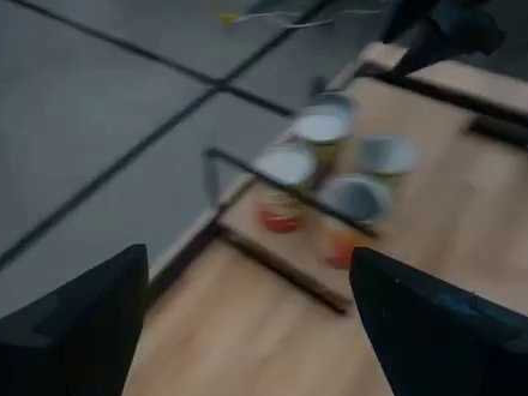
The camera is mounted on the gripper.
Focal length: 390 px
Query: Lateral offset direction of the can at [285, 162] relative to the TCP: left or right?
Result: From what I can see, right.
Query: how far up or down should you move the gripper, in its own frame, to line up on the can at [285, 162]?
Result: It's 6 centimetres down in the gripper's frame.
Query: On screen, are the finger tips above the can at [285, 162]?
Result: No.
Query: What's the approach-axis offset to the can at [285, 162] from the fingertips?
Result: 35 centimetres ahead.
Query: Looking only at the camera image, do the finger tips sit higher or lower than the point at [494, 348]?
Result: In the camera image, the finger tips appear higher than the point at [494, 348].
